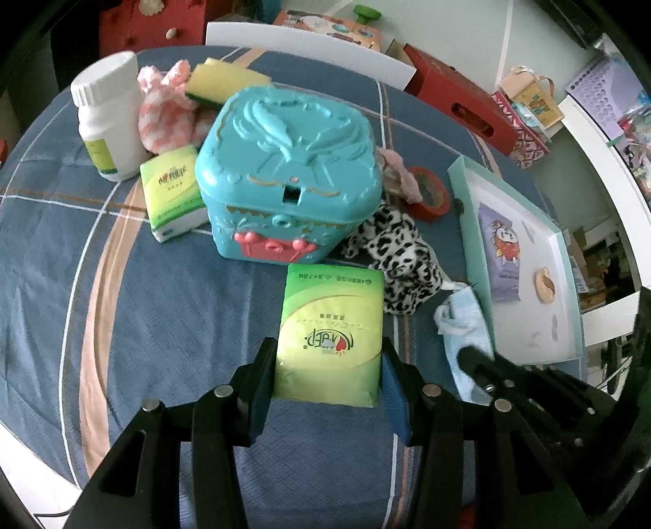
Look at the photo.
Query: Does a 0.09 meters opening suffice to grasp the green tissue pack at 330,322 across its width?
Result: Yes
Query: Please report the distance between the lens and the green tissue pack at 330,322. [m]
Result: The green tissue pack at 330,322 sits about 0.107 meters away.
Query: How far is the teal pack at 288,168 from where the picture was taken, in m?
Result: Approximately 0.087 meters.
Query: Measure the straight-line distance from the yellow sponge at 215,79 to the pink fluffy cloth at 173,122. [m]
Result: roughly 0.045 meters
